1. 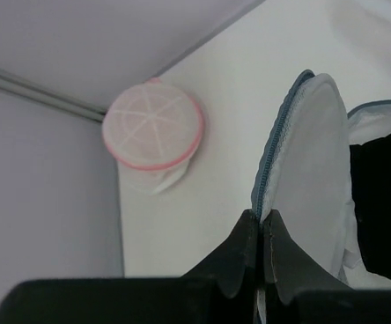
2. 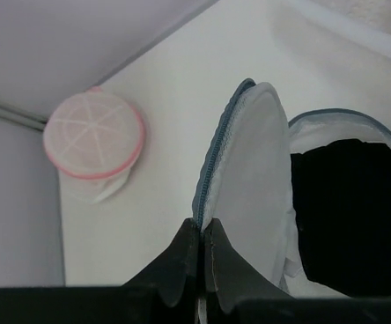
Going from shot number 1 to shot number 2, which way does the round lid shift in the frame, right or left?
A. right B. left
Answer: B
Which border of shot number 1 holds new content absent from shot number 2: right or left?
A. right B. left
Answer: B
